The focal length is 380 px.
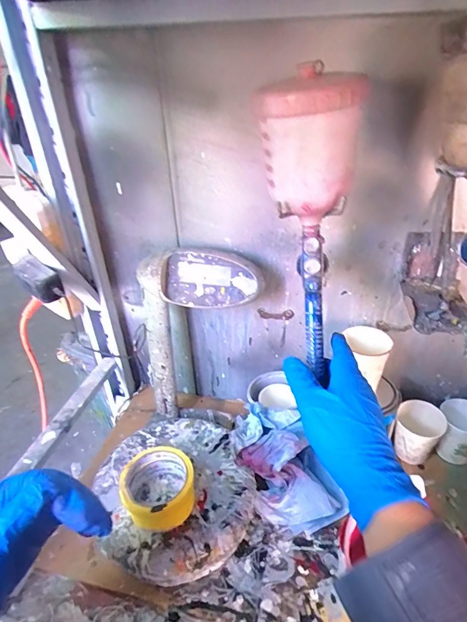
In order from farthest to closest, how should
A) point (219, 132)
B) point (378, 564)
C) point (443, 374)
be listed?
point (443, 374) > point (219, 132) > point (378, 564)

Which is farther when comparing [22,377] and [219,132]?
[22,377]

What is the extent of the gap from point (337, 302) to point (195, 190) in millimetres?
271

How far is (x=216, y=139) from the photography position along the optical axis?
0.498m

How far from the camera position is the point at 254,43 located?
0.420m

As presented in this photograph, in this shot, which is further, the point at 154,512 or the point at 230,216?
the point at 230,216

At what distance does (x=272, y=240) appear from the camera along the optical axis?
0.551m

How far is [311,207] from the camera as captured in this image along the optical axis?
14.69 inches

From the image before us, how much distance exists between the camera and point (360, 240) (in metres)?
0.521

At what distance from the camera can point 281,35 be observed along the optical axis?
1.336 ft

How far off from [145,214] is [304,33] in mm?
323

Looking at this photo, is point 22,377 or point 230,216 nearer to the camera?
point 230,216

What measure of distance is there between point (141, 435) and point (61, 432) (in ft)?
0.394

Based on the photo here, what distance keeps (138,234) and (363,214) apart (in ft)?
1.134

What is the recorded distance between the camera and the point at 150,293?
0.577m

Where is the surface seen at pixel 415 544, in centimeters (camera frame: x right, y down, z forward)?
(11.6, 14.8, 23.8)

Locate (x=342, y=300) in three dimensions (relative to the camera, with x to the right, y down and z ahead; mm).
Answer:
(167, -16, 575)

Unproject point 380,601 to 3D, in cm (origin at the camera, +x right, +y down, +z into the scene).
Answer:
(9.1, 18.1, 23.4)

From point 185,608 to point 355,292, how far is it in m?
0.471

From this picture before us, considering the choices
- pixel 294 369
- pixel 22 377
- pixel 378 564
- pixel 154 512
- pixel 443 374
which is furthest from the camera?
pixel 22 377

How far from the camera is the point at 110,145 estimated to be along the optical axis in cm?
54.1

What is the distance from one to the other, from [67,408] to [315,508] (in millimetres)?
416

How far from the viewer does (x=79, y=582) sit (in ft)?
1.613
